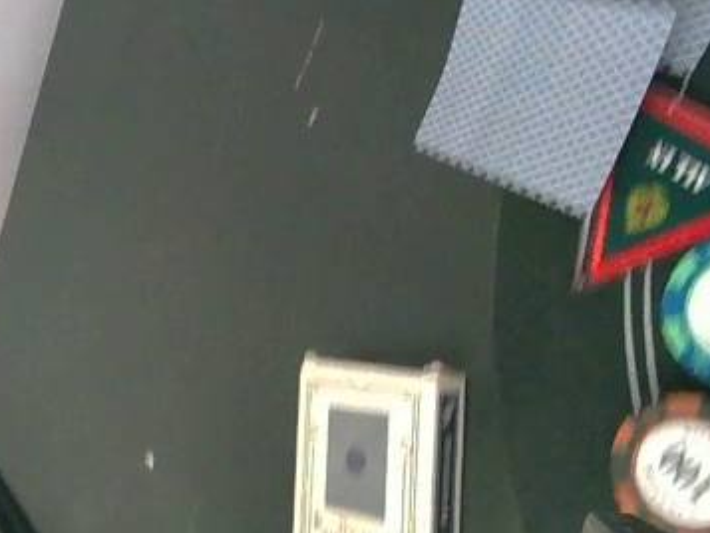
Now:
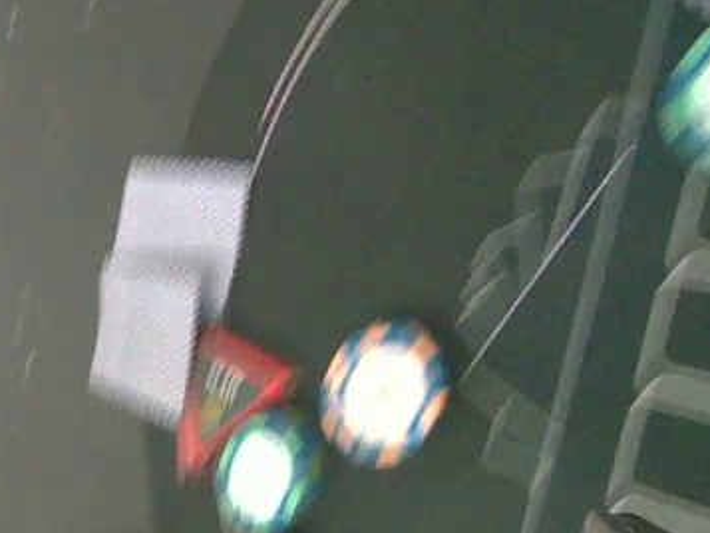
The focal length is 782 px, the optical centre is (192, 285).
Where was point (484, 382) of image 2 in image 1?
out of view
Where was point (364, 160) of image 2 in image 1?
out of view
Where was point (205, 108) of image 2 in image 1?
out of view
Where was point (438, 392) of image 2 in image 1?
out of view
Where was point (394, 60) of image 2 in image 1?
out of view
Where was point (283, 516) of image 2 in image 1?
out of view
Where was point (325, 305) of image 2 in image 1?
out of view
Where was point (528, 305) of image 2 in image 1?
out of view
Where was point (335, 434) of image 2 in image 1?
out of view
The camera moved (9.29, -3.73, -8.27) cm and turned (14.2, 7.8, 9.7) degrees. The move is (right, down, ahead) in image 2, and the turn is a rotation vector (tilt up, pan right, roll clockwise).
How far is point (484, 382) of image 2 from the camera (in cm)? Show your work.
In image 1: out of view, so can't triangulate
Depth ≈ 25.4 cm
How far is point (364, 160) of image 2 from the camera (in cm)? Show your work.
In image 1: out of view, so can't triangulate
Depth ≈ 29.8 cm
